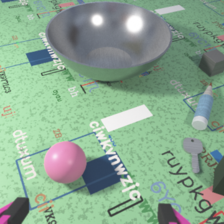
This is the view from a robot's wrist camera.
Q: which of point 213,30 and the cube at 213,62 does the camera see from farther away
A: point 213,30
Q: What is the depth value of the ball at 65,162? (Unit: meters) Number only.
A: 0.245
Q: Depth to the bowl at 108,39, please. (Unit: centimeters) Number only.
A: 44.7
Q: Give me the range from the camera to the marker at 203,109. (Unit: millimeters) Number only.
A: 328
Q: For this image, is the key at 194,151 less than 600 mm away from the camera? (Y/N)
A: Y
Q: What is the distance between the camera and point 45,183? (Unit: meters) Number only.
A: 0.272
